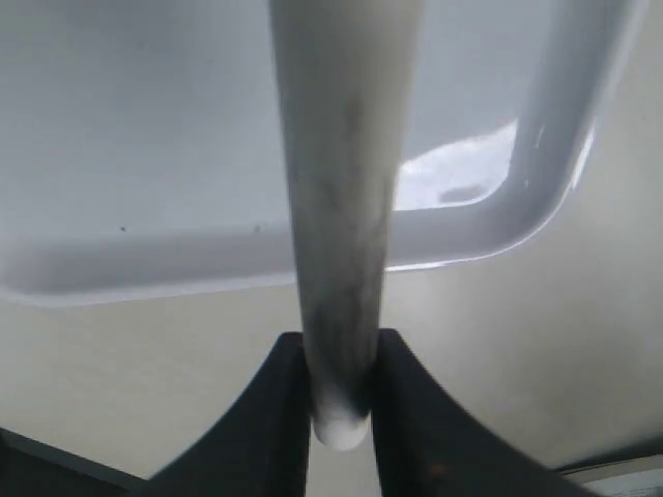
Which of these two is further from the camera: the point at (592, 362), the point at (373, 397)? The point at (592, 362).
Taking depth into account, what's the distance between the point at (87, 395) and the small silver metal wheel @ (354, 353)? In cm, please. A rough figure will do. There isn't a small silver metal wheel in this view.
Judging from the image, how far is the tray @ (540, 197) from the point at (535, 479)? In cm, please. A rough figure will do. 13 centimetres.
